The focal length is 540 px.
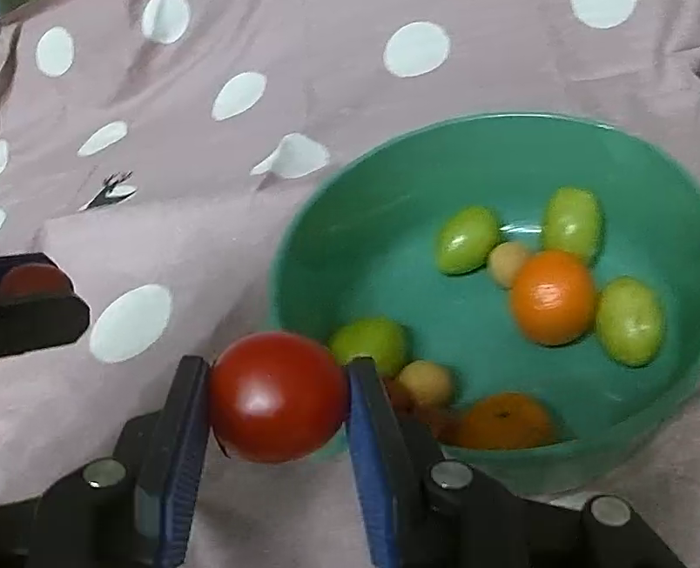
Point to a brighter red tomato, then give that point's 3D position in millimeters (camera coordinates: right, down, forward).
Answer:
(276, 395), at (-15, 23, 106)

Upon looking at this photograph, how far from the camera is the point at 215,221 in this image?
0.379m

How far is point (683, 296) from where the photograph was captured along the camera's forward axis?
219mm

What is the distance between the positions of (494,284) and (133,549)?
0.262 meters

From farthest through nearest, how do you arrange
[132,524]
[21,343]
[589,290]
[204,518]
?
1. [589,290]
2. [204,518]
3. [21,343]
4. [132,524]

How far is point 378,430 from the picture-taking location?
3.77 inches

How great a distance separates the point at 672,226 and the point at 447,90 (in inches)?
11.13

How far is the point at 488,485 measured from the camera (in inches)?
3.16

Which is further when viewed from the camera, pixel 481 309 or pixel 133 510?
pixel 481 309

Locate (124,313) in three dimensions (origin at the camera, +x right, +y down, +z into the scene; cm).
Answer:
(-16.4, 2.4, 36.6)

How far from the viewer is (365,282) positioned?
305mm

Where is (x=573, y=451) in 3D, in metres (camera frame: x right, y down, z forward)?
(0.067, 0.051, 0.144)

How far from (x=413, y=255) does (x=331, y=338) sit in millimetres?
84

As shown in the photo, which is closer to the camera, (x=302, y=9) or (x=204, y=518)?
(x=204, y=518)

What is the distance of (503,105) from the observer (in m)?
0.423

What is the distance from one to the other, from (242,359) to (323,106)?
0.430 meters

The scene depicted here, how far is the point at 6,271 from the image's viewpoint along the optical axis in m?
0.161

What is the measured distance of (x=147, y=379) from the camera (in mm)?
313
